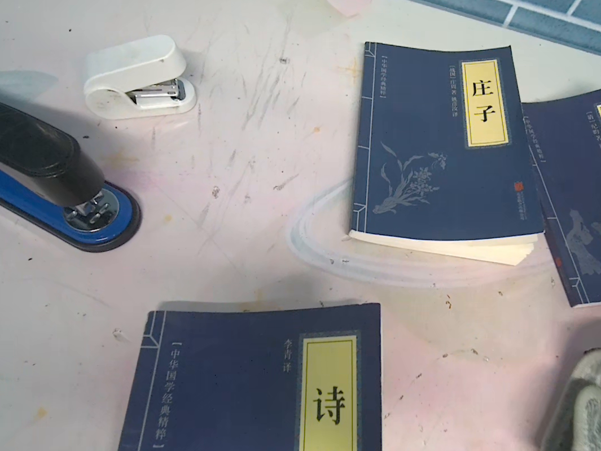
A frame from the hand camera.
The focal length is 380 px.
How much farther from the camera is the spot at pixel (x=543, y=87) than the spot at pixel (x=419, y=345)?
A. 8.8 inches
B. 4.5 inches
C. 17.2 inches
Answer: B
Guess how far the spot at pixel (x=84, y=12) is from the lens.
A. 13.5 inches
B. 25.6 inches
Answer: A
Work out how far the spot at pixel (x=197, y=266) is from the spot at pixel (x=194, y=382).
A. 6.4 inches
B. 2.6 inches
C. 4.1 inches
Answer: B
